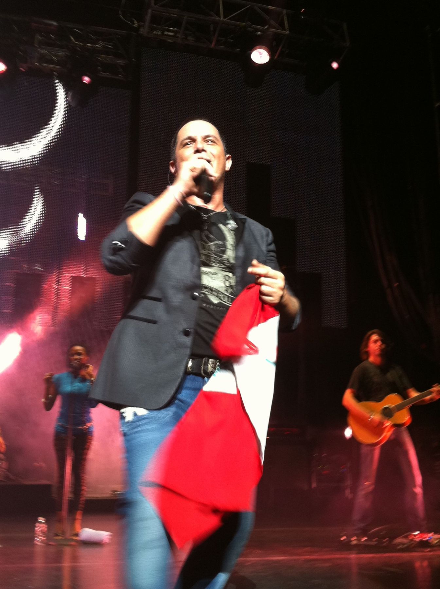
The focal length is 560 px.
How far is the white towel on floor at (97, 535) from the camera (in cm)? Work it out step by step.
Edges: (78, 534), (110, 539)
Real size ~ 24.3 cm
Apparent size = sqrt((110 - 78)**2 + (539 - 534)**2) = 32 px
Depth = focal length * real size / apparent size = 560 * 24.3 / 32 = 425.2 cm
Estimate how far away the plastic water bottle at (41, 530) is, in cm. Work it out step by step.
Edges: (41, 517), (39, 544)
Real size ~ 23.2 cm
Apparent size = sqrt((41 - 39)**2 + (544 - 517)**2) = 27 px
Depth = focal length * real size / apparent size = 560 * 23.2 / 27 = 481.2 cm
